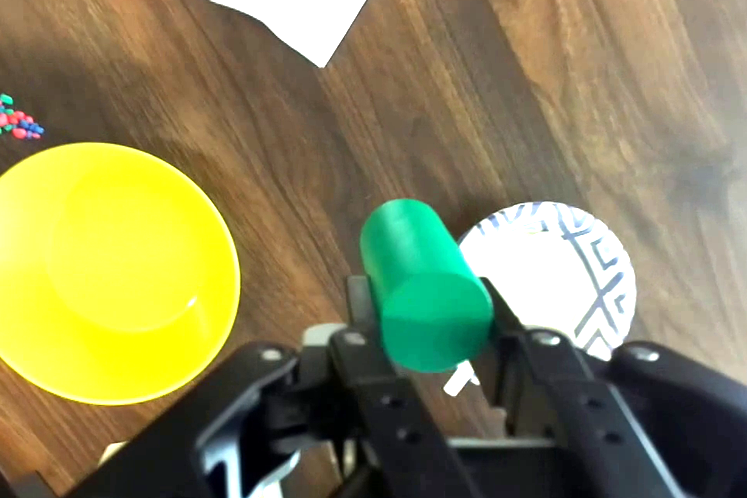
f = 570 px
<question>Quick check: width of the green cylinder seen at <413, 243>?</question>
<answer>2.5 centimeters</answer>
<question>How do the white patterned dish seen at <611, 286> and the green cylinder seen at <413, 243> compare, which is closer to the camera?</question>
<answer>the green cylinder</answer>
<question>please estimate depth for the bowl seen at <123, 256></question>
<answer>43.1 centimeters</answer>
